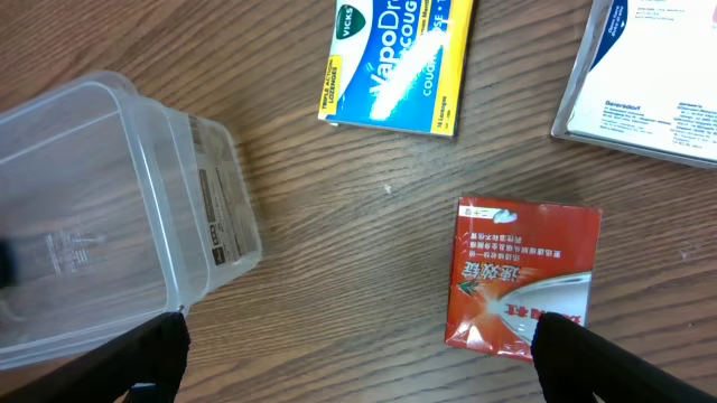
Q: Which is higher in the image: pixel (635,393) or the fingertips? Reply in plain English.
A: In the image, the fingertips appear higher than pixel (635,393).
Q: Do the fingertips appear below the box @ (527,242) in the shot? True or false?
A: True.
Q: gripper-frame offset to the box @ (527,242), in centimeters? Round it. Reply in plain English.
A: Using the gripper's own axes, the move from the fingertips to the box @ (527,242) is 9 cm right, 3 cm down and 10 cm forward.
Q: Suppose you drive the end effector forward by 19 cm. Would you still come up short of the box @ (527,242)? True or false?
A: False
